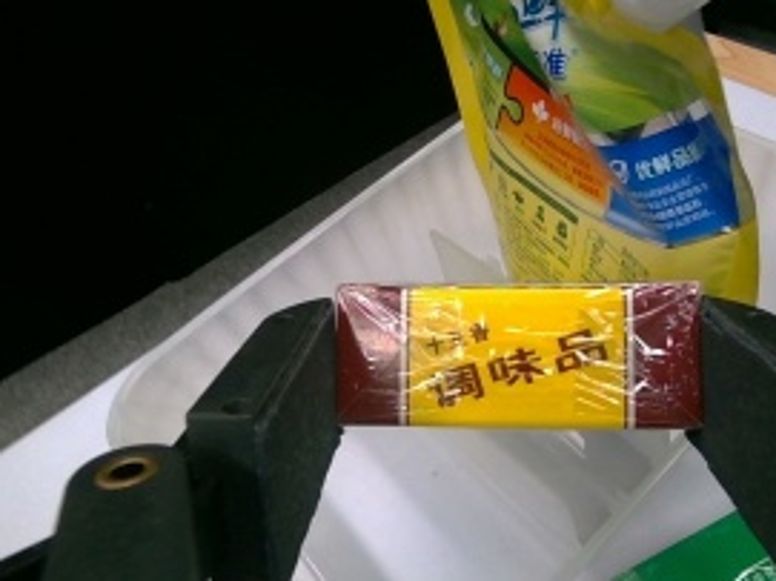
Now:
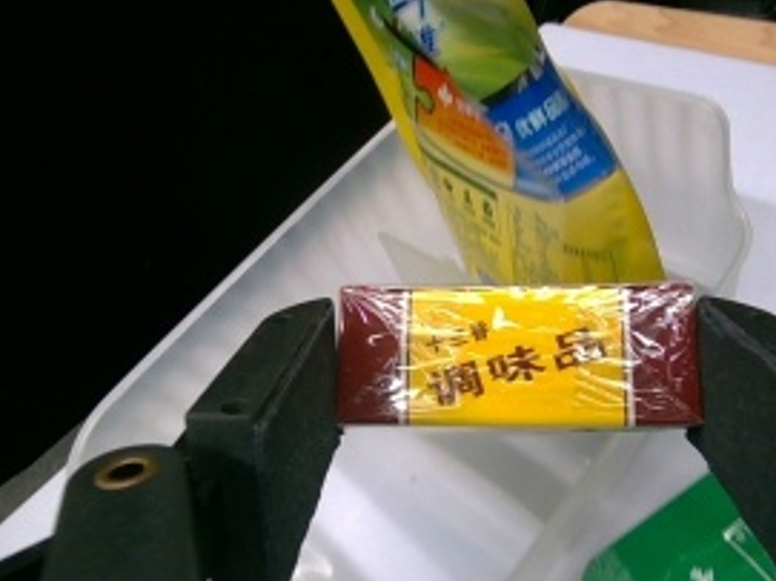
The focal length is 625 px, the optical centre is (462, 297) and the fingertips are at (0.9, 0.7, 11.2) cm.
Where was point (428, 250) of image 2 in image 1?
[473, 251]
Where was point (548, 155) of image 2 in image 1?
[664, 201]
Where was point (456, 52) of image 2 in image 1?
[585, 82]
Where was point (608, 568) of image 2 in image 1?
out of view
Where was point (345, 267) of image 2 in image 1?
[399, 258]
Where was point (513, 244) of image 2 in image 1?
[585, 270]
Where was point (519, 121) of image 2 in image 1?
[641, 163]
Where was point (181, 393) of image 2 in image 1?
[192, 380]
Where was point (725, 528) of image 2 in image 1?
[745, 568]
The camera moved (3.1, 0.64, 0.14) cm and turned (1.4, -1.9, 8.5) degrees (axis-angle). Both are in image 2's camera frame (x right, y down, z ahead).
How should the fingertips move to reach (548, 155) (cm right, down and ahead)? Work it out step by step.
Same point in image 1: (664, 201)
Lens distortion: small
Without the rotation = (664, 201) rotated by (-1.4, 1.9, -8.5) degrees = (671, 185)
Disparity in x = 671 - 548 = 123 px
Pixels from centre = 671 - 462 = 209 px
Depth = (focal length * move right - pixels from centre * move ahead) / disparity = (625 * 3.1 - 209 * 0.14) / 123 = (1937.5 - 29.26) / 123 = 1908.24 / 123 = 15.5 cm
Right of the camera = (x - centre x) * depth / focal length = (548 - 462) * 15.5 / 625 = 2.1 cm
Down from the camera = (y - centre y) * depth / focal length = (155 - 297) * 15.5 / 625 = -3.5 cm
Offset = (right, down, depth) - fingertips = (2.1, -3.5, 15.5) - (0.9, 0.7, 11.2) = (1.2, -4.2, 4.3) cm
Between the fingers? no
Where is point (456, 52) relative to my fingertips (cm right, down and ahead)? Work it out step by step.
Same point in image 1: (585, 82)
Lens distortion: small
Without the rotation = (585, 82) rotated by (-1.4, 1.9, -8.5) degrees = (573, 80)
Disparity in x = 573 - 456 = 117 px
Pixels from centre = 573 - 462 = 111 px
Depth = (focal length * move right - pixels from centre * move ahead) / disparity = (625 * 3.1 - 111 * 0.14) / 117 = (1937.5 - 15.54) / 117 = 1921.96 / 117 = 16.4 cm
Right of the camera = (x - centre x) * depth / focal length = (456 - 462) * 16.4 / 625 = -0.2 cm
Down from the camera = (y - centre y) * depth / focal length = (52 - 297) * 16.4 / 625 = -6.4 cm
Offset = (right, down, depth) - fingertips = (-0.2, -6.4, 16.4) - (0.9, 0.7, 11.2) = (-1.1, -7.1, 5.2) cm
Between the fingers? no
